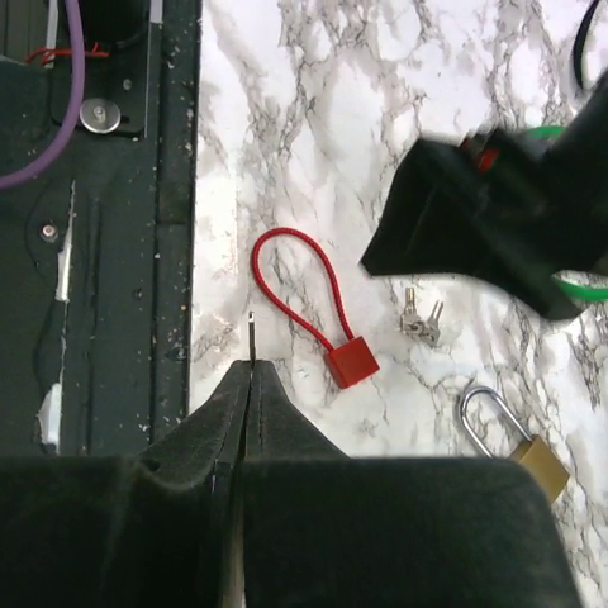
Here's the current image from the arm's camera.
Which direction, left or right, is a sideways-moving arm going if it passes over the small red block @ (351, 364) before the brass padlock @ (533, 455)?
right
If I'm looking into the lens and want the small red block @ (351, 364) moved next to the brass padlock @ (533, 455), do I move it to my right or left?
left
